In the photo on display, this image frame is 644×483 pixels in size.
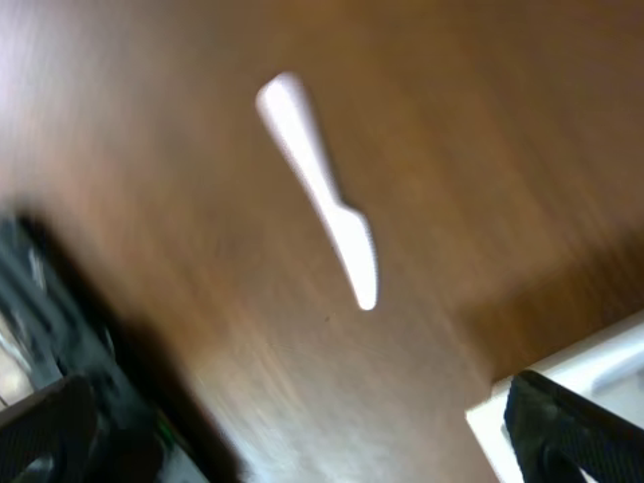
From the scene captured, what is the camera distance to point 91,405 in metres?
0.097

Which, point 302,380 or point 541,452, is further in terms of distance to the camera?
point 302,380

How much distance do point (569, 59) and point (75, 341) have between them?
15.16 inches

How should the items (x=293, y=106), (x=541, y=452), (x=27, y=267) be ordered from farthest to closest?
(x=27, y=267), (x=293, y=106), (x=541, y=452)

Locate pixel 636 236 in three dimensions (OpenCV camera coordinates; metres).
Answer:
(0.217, -0.003, 0.307)

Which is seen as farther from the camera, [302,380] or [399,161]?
[302,380]

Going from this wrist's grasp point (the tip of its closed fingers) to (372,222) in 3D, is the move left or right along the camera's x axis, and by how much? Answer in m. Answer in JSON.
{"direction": "right", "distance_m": 0.040}

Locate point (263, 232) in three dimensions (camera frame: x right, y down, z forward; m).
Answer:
(-0.042, -0.006, 0.314)

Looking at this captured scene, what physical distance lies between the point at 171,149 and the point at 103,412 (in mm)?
199

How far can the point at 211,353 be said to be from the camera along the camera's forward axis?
0.337 metres

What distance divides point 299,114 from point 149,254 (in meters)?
0.150

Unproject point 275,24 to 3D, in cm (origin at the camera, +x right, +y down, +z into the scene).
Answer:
(-3.0, -14.1, 28.1)

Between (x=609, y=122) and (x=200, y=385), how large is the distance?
349mm

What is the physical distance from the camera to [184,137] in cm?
30.0

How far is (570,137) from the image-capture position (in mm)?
293

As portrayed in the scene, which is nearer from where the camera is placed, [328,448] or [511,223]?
[511,223]

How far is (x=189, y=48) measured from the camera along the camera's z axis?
28.6 centimetres

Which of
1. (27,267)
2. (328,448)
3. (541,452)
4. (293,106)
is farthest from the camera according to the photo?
(328,448)

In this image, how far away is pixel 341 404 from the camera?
0.344 m

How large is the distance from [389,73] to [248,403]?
0.267 metres

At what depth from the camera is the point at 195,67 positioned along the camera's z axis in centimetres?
28.9

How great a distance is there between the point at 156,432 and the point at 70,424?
264mm

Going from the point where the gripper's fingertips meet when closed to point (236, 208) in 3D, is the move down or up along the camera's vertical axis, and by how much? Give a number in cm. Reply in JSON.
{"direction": "up", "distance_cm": 5.8}

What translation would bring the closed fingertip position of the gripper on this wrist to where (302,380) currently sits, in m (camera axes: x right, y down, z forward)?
(-0.011, 0.074, 0.245)

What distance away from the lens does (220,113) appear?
0.968 ft

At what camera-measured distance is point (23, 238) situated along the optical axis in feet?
1.032

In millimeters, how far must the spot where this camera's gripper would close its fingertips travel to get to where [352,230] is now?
222
